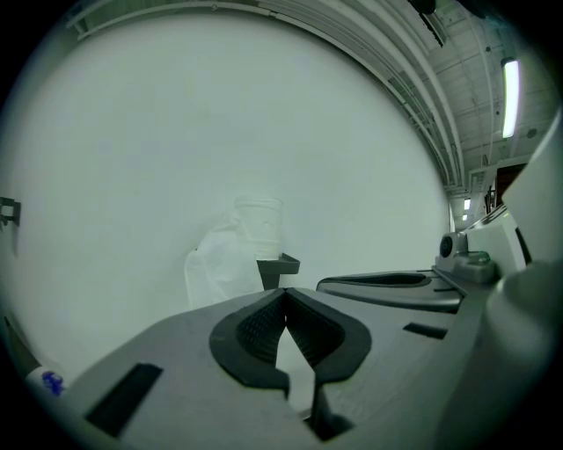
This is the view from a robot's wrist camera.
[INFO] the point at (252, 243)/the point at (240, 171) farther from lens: point at (240, 171)
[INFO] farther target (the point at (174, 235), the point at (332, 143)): point at (332, 143)
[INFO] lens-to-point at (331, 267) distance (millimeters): 349
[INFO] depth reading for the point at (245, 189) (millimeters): 270
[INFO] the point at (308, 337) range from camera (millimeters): 77
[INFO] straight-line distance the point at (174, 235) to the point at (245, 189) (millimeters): 171
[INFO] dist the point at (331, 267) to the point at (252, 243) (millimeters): 259
